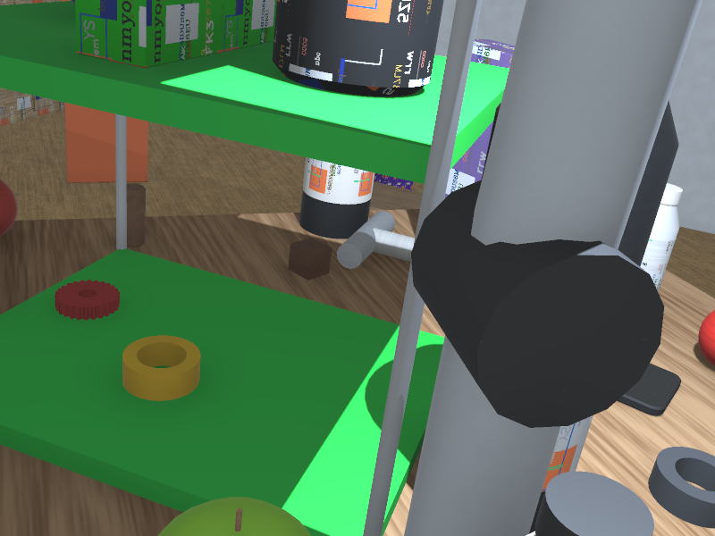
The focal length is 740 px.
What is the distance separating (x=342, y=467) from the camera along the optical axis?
0.441 meters

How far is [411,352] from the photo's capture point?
1.063 feet

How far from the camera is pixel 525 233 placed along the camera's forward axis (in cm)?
23.4

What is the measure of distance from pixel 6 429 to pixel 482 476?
30.1 centimetres

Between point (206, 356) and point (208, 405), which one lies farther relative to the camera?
point (206, 356)

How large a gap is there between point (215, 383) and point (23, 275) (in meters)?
0.243

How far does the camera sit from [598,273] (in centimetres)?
22.6

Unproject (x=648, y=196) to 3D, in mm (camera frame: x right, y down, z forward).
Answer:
(133, -33, 340)

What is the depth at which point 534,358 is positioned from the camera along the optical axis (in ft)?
0.771

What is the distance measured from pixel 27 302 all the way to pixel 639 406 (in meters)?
0.473

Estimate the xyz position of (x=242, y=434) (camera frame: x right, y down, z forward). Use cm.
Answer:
(-7.1, 10.3, 45.6)

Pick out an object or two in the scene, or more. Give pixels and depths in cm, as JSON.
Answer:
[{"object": "cylinder", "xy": [136, 214], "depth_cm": 70.0}, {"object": "block", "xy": [309, 258], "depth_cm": 68.8}, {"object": "gear", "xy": [87, 299], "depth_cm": 56.0}]

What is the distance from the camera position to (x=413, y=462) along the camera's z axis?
469 mm

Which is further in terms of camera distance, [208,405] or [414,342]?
[208,405]

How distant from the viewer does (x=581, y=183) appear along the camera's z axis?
22.4cm

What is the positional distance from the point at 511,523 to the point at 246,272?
45.5cm

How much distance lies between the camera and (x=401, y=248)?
0.754m

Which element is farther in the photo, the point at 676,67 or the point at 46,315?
the point at 46,315
